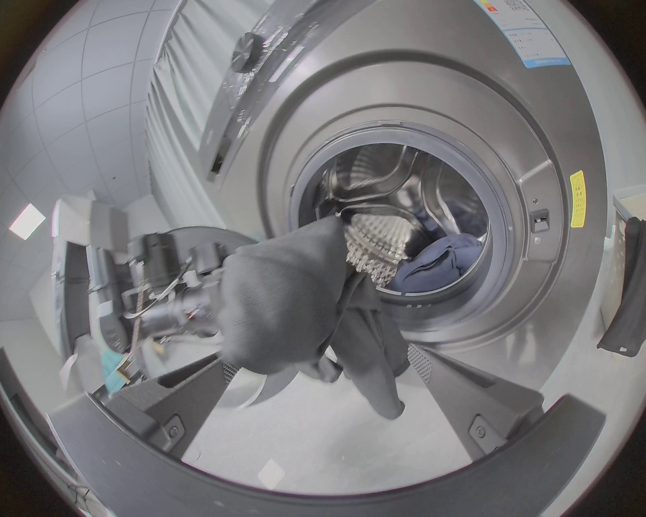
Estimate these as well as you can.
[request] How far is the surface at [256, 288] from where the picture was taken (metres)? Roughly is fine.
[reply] 0.11
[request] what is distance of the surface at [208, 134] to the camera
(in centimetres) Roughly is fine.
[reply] 26
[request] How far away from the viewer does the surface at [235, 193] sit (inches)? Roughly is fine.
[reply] 13
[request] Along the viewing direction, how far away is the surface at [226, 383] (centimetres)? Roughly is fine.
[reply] 8
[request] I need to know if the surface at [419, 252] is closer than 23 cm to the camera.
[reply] no
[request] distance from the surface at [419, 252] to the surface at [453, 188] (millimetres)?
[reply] 226
